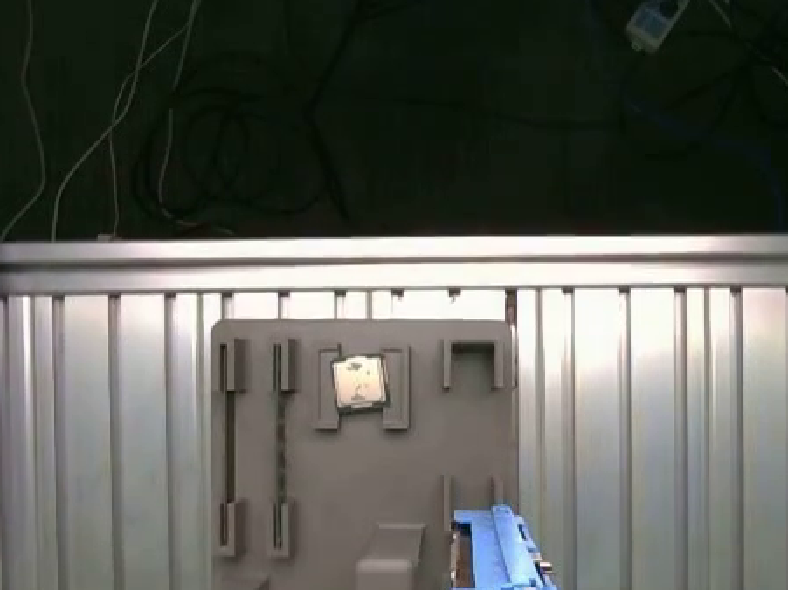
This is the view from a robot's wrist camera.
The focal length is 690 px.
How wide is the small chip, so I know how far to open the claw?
Roughly 37 mm.
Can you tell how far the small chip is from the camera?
Roughly 466 mm.
